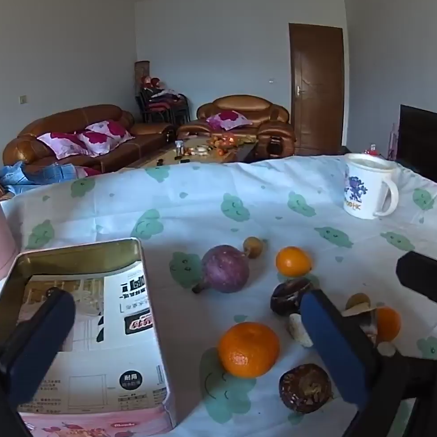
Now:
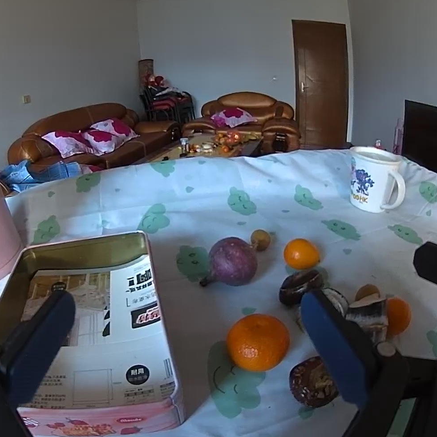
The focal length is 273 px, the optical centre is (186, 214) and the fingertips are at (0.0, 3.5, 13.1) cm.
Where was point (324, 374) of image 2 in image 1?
[313, 381]
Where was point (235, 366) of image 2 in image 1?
[226, 373]
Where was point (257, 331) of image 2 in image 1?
[248, 339]
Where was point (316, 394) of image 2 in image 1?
[305, 401]
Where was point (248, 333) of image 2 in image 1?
[239, 341]
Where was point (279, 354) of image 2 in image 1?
[269, 362]
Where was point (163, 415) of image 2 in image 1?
[156, 421]
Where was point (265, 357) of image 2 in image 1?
[256, 364]
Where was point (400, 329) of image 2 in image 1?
[390, 338]
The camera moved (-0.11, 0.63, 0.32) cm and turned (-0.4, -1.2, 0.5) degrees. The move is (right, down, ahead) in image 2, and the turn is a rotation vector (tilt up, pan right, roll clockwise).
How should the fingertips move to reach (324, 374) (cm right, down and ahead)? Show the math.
In image 1: (313, 381)
Lens distortion: too large to triangulate
Estimated depth ≈ 14.2 cm
Right of the camera ≈ 9.2 cm
Down from the camera ≈ 10.7 cm
From the fingertips = (right, down, depth) - fingertips = (9.2, 10.7, 14.2) - (0.0, 3.5, 13.1) = (9.2, 7.2, 1.1) cm
If I closed now, would that point be between the fingertips? no
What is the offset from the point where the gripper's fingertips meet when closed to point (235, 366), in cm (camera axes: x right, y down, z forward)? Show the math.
In image 1: (226, 373)
Lens distortion: too large to triangulate
Estimated depth ≈ 18.6 cm
Right of the camera ≈ 3.8 cm
Down from the camera ≈ 11.9 cm
From the fingertips = (right, down, depth) - fingertips = (3.8, 11.9, 18.6) - (0.0, 3.5, 13.1) = (3.8, 8.4, 5.5) cm
If I closed now, would that point be between the fingertips? no
